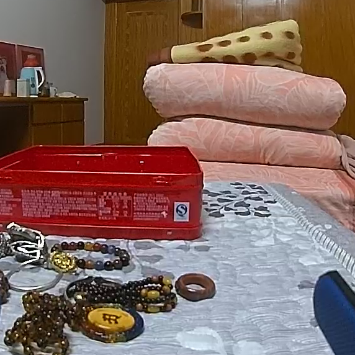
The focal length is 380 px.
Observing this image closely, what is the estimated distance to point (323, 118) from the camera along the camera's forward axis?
3.635 feet

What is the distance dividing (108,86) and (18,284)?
4.277m

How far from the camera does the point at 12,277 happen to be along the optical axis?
0.278m

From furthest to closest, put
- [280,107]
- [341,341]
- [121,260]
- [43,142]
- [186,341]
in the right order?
[43,142] > [280,107] > [121,260] > [186,341] > [341,341]

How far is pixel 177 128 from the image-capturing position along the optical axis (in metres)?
1.216

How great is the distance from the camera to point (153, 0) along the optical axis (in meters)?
4.010

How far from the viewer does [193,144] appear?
118.7 centimetres

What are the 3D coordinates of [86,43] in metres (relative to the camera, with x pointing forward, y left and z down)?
(3.901, 0.973, -1.457)

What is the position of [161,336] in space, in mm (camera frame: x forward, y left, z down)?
(215, 9, 95)

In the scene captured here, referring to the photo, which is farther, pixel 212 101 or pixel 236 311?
pixel 212 101

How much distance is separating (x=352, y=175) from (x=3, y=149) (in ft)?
7.152

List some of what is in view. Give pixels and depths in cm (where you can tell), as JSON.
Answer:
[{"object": "silver bangle", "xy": [32, 281]}, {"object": "round yellow pendant", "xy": [116, 321], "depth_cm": 21.7}, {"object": "open red tin box", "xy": [88, 194], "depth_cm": 37.3}, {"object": "brown ring", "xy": [195, 285]}]

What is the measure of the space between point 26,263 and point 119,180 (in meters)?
0.122

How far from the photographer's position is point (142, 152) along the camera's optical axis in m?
0.593

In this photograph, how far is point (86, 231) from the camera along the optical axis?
1.246 feet

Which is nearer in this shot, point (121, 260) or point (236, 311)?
point (236, 311)

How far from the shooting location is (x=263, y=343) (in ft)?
0.679

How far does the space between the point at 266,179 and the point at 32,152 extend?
664 mm
